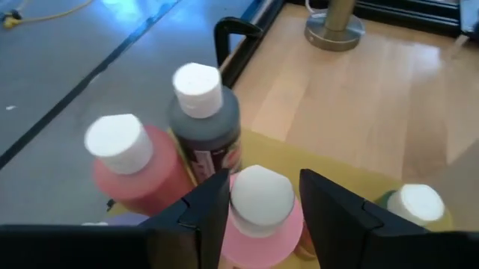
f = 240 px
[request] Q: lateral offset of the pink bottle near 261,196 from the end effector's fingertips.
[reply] left by 0.003m
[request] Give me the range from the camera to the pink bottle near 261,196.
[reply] ~0.088m
